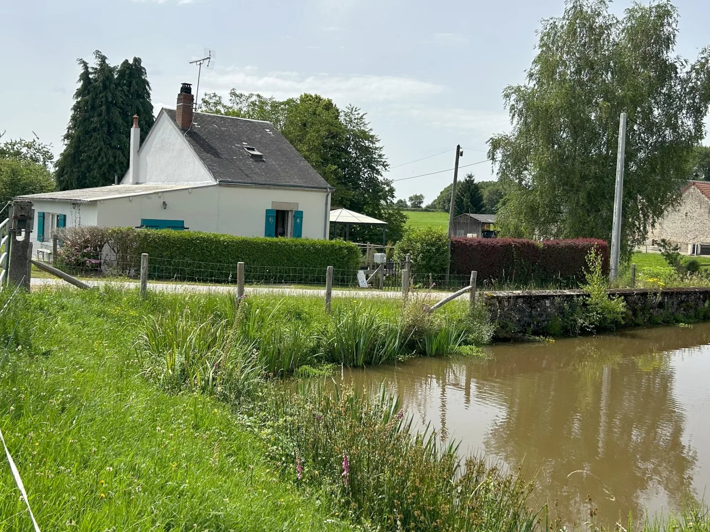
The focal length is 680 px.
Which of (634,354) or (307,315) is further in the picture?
(634,354)

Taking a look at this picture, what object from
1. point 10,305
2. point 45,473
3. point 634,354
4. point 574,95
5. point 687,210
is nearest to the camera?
point 45,473

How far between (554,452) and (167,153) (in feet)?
74.7

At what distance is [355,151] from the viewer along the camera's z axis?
43.8 metres

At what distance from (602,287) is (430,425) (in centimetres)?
1081

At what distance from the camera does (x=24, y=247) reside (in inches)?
399

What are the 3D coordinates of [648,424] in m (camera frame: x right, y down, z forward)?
(4.12, 2.23, 9.91)

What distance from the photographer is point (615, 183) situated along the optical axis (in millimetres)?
26771

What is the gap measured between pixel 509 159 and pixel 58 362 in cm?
2571

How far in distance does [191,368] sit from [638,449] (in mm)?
5560

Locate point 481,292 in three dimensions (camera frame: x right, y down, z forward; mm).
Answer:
(2939, 614, 16139)

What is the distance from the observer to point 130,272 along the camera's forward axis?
18052mm

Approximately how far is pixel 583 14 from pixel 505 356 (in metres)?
19.7

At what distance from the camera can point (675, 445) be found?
8948 millimetres

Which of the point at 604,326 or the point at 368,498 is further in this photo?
the point at 604,326

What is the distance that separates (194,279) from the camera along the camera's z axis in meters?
18.9

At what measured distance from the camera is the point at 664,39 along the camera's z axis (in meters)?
28.3

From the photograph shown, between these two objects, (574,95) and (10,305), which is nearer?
(10,305)

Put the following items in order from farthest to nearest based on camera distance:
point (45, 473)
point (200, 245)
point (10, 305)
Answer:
point (200, 245) → point (10, 305) → point (45, 473)

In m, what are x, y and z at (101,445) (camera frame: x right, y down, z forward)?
(-1.77, 1.25, 4.73)

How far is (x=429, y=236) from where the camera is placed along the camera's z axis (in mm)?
21171

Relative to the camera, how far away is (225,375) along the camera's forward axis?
26.0ft

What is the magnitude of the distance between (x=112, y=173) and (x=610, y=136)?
104 feet
